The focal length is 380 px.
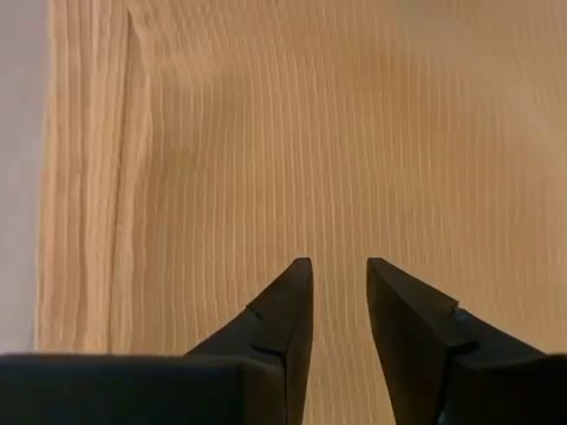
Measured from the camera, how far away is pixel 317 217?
147 mm

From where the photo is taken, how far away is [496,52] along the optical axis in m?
0.17

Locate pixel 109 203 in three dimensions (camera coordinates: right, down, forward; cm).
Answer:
(-6.2, -0.3, 14.1)

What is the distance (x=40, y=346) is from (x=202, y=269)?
5.7cm

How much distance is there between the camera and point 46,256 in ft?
0.44

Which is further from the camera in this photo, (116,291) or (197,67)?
(197,67)

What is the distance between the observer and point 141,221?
140 millimetres

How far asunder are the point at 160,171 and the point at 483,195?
0.13 meters

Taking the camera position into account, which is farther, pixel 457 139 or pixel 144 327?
pixel 457 139

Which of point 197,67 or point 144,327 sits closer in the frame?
point 144,327

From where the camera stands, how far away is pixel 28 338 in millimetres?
129

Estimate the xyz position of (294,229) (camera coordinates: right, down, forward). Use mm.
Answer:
(4, 6, 145)

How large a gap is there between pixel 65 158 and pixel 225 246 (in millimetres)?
66

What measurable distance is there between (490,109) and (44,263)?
0.19 metres

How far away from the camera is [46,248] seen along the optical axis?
13.6 cm

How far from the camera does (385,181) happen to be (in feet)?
0.50

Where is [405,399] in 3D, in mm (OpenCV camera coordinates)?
(27, 41, 81)

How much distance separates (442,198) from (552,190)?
0.05m

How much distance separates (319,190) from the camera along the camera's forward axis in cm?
14.9

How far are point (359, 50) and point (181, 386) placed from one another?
0.16m

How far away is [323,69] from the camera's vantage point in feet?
0.53
